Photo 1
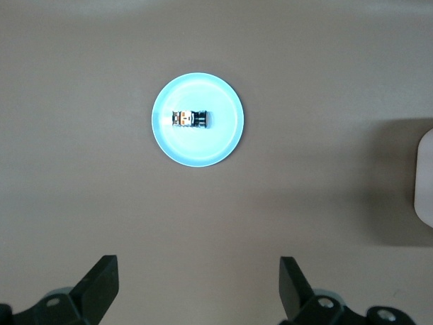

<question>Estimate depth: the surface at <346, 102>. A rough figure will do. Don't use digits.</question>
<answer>Fifty-four centimetres.</answer>
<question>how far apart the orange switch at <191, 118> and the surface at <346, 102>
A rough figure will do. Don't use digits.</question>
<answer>Thirty-one centimetres.</answer>
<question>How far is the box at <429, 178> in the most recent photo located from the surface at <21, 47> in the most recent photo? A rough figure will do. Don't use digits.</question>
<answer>Eighty-five centimetres.</answer>
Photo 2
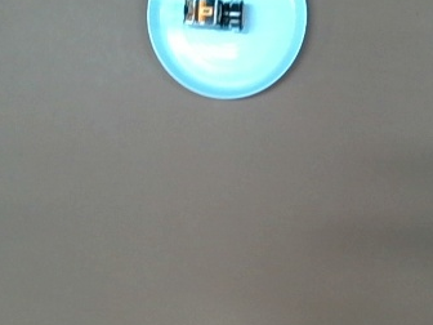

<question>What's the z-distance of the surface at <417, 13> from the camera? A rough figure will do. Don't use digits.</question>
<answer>Fifty-six centimetres.</answer>
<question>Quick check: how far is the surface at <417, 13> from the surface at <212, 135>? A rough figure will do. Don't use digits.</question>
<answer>Twenty-eight centimetres.</answer>
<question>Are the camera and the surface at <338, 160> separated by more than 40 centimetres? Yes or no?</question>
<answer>Yes.</answer>
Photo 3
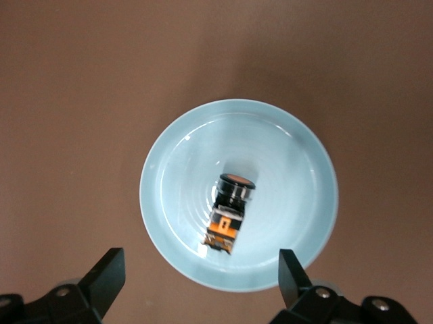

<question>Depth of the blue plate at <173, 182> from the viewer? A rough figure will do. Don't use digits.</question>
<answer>Twenty-six centimetres.</answer>
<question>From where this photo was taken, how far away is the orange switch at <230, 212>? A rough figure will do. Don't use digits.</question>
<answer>Twenty-three centimetres.</answer>
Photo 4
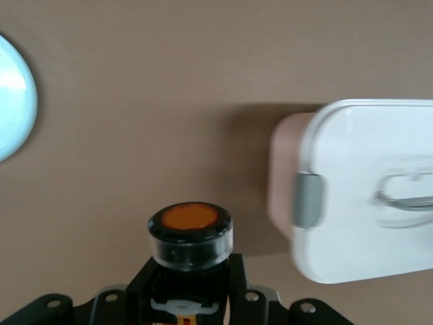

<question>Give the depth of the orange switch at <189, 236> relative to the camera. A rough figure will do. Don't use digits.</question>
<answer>Twelve centimetres.</answer>
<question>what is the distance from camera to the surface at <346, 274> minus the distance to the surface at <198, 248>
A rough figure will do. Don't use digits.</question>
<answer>Thirty centimetres.</answer>
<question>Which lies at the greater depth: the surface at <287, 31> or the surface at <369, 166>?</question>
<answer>The surface at <287, 31>.</answer>
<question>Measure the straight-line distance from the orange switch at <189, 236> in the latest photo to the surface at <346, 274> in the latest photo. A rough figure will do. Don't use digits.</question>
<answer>Thirty-seven centimetres.</answer>
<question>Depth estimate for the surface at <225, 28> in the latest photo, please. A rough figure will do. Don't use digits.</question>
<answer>Forty-six centimetres.</answer>
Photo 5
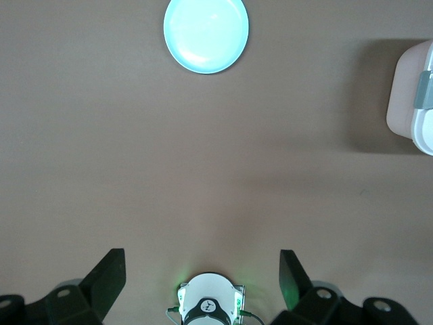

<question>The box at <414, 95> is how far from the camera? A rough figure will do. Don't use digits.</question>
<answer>Fifty centimetres.</answer>
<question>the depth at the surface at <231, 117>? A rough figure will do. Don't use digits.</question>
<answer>Sixty-three centimetres.</answer>
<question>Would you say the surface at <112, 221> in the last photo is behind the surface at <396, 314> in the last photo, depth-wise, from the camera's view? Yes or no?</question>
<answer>Yes.</answer>
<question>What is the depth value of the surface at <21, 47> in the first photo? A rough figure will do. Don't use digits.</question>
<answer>Fifty-eight centimetres.</answer>
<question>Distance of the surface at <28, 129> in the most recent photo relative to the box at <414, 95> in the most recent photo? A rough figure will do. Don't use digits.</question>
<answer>Eighty-seven centimetres.</answer>
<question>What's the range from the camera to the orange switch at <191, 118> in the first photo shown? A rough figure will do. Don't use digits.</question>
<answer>Fifty-four centimetres.</answer>
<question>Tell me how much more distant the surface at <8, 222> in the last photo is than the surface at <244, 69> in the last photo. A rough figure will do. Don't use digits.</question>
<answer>Thirteen centimetres.</answer>
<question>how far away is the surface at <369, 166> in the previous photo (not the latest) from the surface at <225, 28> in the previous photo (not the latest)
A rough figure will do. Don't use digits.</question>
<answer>Twenty-eight centimetres.</answer>
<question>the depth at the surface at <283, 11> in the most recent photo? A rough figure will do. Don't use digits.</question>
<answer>Fifty-seven centimetres.</answer>
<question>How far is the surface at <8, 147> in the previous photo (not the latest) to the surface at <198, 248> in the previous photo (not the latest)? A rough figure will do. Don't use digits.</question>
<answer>Thirty-nine centimetres.</answer>
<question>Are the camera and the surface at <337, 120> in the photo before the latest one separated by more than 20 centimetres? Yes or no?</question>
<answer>Yes.</answer>
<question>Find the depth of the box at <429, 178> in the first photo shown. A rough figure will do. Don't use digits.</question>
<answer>Forty-eight centimetres.</answer>
